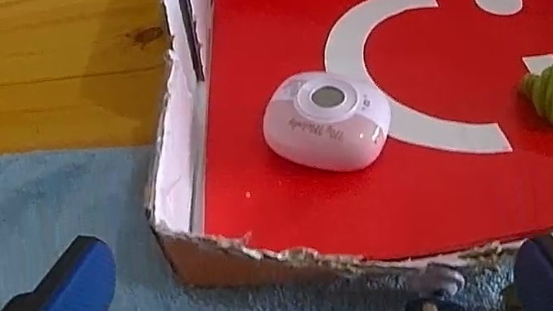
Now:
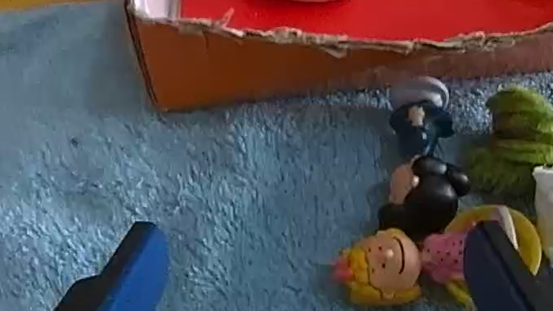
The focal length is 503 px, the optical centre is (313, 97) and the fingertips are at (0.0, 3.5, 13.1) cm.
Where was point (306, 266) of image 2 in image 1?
out of view
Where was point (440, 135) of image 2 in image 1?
out of view
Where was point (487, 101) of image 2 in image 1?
[501, 291]
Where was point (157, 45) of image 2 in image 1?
[179, 251]
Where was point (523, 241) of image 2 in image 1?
out of view
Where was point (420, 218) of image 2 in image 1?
out of view
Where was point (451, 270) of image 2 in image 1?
out of view
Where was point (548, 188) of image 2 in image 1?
out of view
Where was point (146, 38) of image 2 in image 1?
[168, 246]
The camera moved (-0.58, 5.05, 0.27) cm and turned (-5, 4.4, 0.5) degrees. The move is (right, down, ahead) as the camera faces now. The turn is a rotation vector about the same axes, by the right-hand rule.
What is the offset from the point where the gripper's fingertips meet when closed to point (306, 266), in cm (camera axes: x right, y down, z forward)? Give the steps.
Match in image 1: out of view, so can't triangulate
Estimated depth: about 14.0 cm
Right of the camera: about -0.2 cm
Down from the camera: about 4.9 cm
From the fingertips = (right, down, depth) - fingertips = (-0.2, 4.9, 14.0) - (0.0, 3.5, 13.1) = (-0.2, 1.4, 0.9) cm
Is that point where the fingertips would close? maybe
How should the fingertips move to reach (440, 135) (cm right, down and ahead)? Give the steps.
Match in image 1: out of view, so can't triangulate
Estimated depth: about 16.3 cm
Right of the camera = (x - centre x) * depth / focal length = (440 - 313) * 16.3 / 503 = 4.1 cm
Down from the camera = (y - centre y) * depth / focal length = (135 - 97) * 16.3 / 503 = 1.2 cm
From the fingertips = (right, down, depth) - fingertips = (4.1, 1.2, 16.3) - (0.0, 3.5, 13.1) = (4.1, -2.3, 3.2) cm
Is that point where the fingertips would close? no
